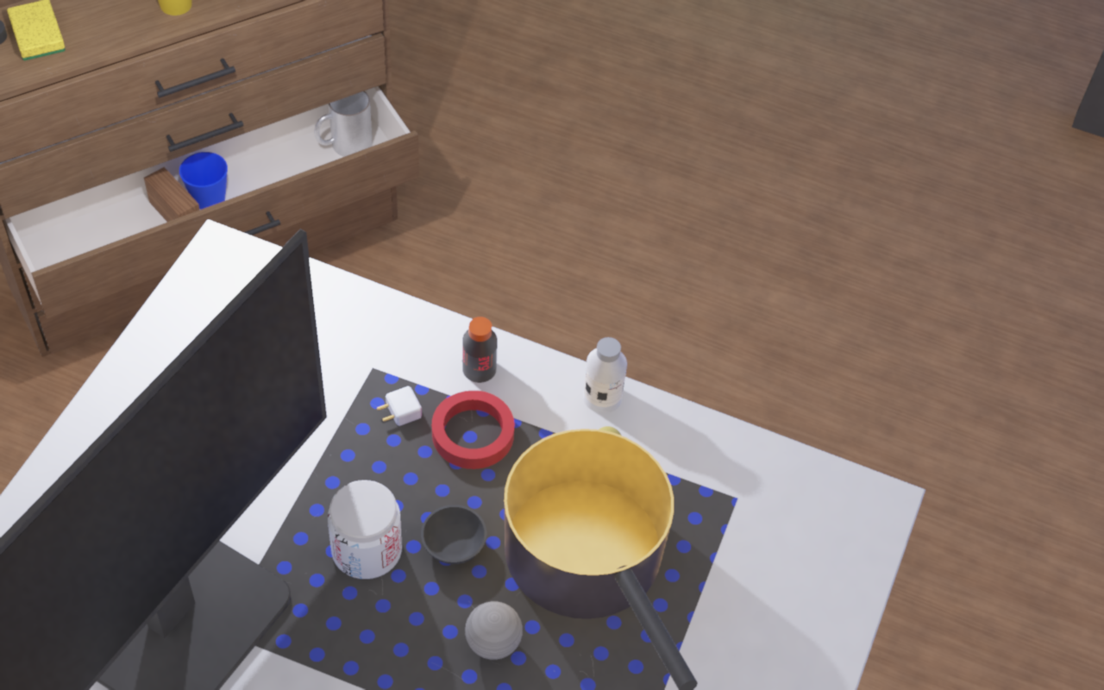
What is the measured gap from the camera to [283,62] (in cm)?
290.4

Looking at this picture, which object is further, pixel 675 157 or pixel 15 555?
pixel 675 157

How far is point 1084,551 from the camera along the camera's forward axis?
302.3 centimetres

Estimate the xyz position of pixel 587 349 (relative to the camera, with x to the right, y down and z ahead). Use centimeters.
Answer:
(7.1, 0.9, 324.5)

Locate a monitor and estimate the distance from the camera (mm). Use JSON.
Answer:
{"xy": [169, 510], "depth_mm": 1735}

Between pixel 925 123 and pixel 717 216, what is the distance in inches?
22.52

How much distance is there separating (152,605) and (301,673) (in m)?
0.20

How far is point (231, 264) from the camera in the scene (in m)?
2.25

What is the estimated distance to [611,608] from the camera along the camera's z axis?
1.94 meters

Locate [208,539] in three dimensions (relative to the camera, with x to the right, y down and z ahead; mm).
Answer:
(-391, 221, 1855)

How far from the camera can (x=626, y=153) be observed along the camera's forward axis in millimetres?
3568

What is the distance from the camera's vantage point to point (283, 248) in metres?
1.70

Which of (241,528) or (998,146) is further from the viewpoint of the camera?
(998,146)

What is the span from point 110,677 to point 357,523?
0.33 metres

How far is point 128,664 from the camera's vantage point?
1880 millimetres

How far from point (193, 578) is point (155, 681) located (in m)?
0.14

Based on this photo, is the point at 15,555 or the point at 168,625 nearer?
the point at 15,555

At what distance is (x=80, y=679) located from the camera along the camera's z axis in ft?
5.70
